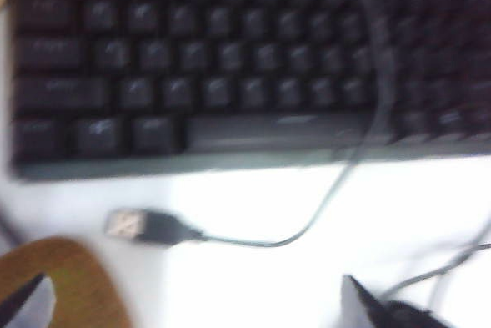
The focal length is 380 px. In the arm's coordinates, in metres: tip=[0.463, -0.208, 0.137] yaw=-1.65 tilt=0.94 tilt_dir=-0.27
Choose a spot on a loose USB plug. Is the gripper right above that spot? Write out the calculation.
Loose USB plug: at (142, 226)
Spot straight below the gripper: (155, 285)
Gap right in the picture ≈ -0.010 m
Gap up in the picture ≈ 0.026 m
Picture right, in the arm's axes = (cos(yaw), sin(yaw)) = (cos(-1.65), sin(-1.65)) = (-0.079, -0.997)
Picture up, in the arm's axes = (-sin(yaw), cos(yaw)) = (0.997, -0.079)
Move = gap right · picture right + gap up · picture up = -0.010 · (-0.079, -0.997) + 0.026 · (0.997, -0.079) = (0.027, 0.008) m
New position = tip + move = (0.463, -0.208) + (0.027, 0.008) = (0.490, -0.200) m
Length of the move = √(0.027² + 0.008²) = 0.028 m
Lined up (within 0.02 m)? 0.028 ≥ 0.02, so no
